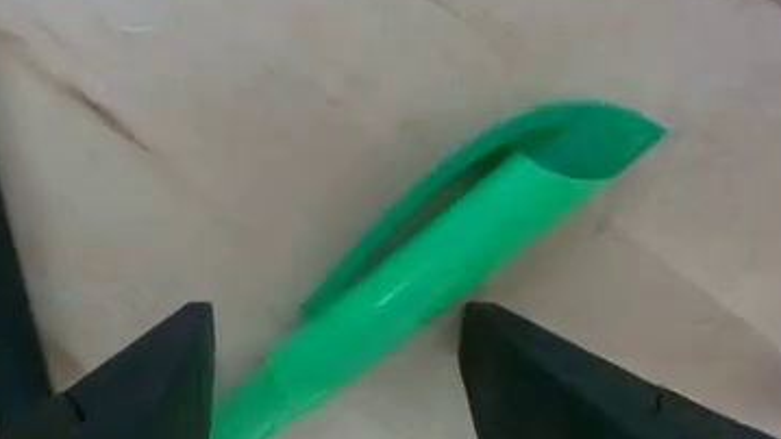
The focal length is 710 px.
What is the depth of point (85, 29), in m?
0.092
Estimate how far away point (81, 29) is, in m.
0.092
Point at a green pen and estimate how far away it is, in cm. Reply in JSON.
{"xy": [540, 164], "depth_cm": 8.8}
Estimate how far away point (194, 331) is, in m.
0.092
